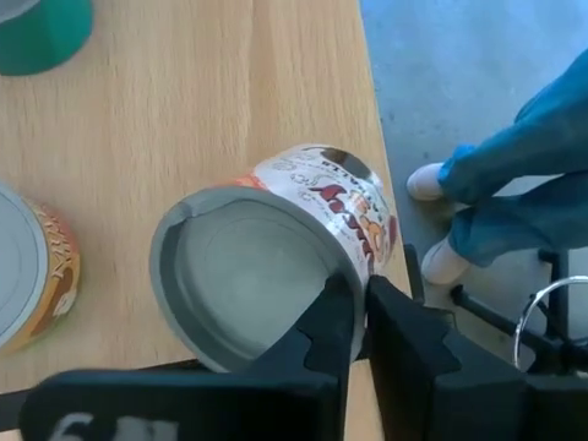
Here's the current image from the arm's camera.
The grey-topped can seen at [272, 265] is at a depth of 12.1 cm.
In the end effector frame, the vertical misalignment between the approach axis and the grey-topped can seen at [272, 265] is 0.2 cm up.
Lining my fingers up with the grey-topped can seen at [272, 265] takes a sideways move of 2.4 cm left.
